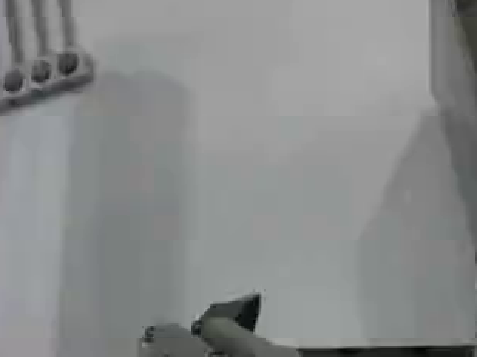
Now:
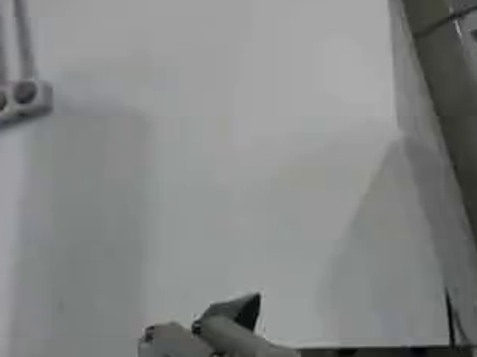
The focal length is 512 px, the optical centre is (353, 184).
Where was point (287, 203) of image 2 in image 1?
[321, 172]
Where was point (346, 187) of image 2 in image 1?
[379, 157]
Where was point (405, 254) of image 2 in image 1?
[437, 223]
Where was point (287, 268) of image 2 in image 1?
[321, 235]
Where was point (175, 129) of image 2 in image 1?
[211, 98]
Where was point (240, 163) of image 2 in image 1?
[274, 132]
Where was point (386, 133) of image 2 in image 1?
[422, 105]
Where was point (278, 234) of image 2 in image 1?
[312, 202]
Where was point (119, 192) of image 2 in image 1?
[158, 160]
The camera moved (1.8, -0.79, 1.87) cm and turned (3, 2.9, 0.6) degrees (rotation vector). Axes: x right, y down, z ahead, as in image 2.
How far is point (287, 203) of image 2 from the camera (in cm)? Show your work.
In image 1: (321, 172)
Lens distortion: small
With the camera's turn undone = (321, 172) rotated by (-3, -2.9, -0.6) degrees = (295, 199)
Parallax in x = 295 - 287 = 8 px, too small to triangulate
Estimated depth ≈ 136.2 cm
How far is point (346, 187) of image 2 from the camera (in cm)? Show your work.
In image 1: (379, 157)
Lens distortion: small
With the camera's turn undone = (379, 157) rotated by (-3, -2.9, -0.6) degrees = (353, 184)
Parallax in x = 353 - 346 = 7 px, too small to triangulate
Estimated depth ≈ 135.2 cm
